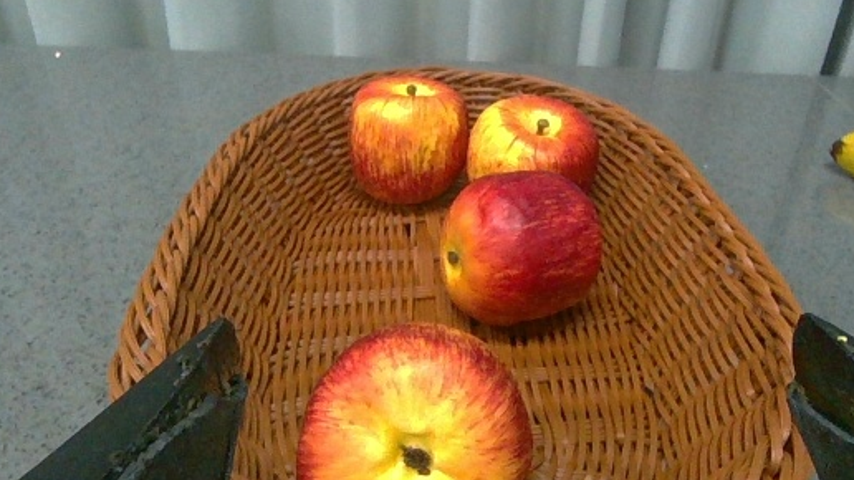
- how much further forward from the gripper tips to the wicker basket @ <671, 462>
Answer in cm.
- 7.7 cm.
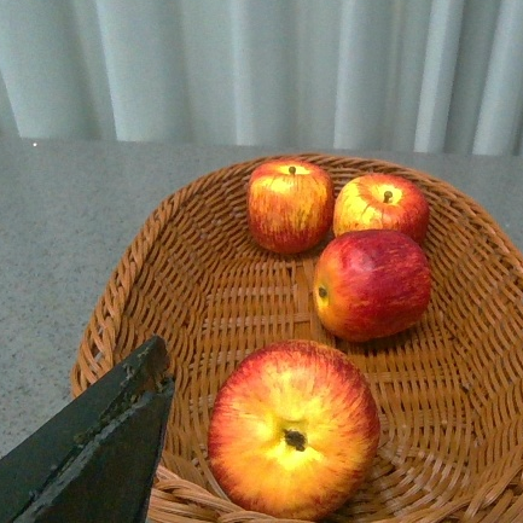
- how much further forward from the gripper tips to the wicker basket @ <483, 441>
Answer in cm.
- 7.7 cm.
